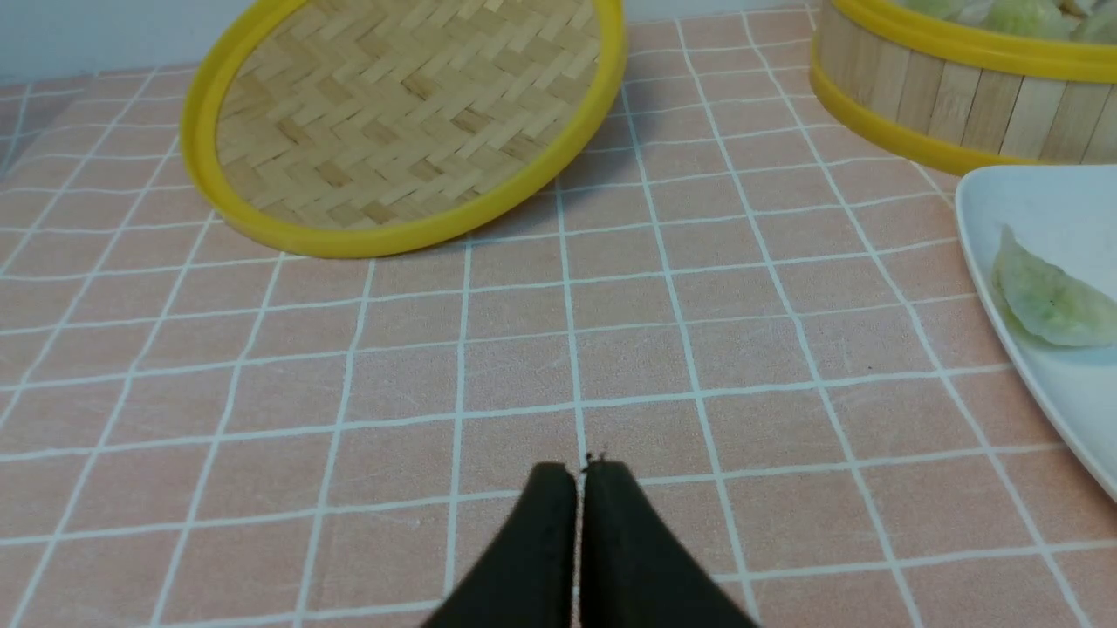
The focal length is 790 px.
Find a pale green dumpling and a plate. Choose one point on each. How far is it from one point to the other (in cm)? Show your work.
Pale green dumpling: at (1048, 297), depth: about 30.1 cm
Plate: at (1055, 383), depth: about 29.9 cm
Offset in the image plane: about 3.2 cm
Depth offset = 30.1 - 29.9 = 0.2 cm
Straight-line distance = sqrt(offset in the image plane^2 + depth offset^2) = sqrt(3.2^2 + 0.2^2) = 3.2 cm
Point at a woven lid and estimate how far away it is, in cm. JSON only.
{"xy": [400, 121], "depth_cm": 45.6}
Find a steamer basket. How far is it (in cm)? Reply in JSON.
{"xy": [950, 96], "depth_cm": 39.1}
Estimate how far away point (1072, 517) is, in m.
0.264
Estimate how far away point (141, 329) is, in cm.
36.1
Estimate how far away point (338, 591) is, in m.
0.258
